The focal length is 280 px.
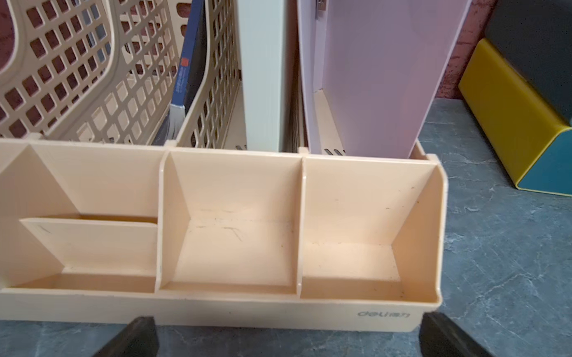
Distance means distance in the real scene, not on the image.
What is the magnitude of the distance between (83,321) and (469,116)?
1.535ft

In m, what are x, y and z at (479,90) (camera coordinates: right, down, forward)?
(0.256, -0.109, 0.361)

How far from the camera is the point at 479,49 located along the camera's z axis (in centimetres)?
36.8

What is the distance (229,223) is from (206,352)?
0.078 metres

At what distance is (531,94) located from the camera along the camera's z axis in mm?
276

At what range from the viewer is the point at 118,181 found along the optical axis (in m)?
0.175

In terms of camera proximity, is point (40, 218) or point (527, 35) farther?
point (527, 35)

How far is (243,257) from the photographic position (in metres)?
0.191

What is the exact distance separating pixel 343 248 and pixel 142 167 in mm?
157

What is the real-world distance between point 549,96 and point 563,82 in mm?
15

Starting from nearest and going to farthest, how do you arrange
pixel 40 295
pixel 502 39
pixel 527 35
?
pixel 40 295 → pixel 527 35 → pixel 502 39

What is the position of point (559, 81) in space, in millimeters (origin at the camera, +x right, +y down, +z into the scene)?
(248, -83, 246)

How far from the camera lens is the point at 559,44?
249 millimetres

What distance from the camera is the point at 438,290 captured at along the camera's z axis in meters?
0.164

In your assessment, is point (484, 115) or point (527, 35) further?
point (484, 115)

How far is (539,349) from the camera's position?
0.191 metres

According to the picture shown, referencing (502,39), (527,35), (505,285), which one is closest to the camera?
(505,285)

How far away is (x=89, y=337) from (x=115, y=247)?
0.187 ft

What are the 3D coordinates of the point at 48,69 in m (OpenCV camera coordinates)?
(-0.183, -0.079, 0.214)

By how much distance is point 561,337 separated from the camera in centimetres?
19.7

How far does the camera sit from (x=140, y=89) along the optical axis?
0.981ft

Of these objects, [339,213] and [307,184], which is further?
[339,213]

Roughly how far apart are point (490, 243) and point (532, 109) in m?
0.137
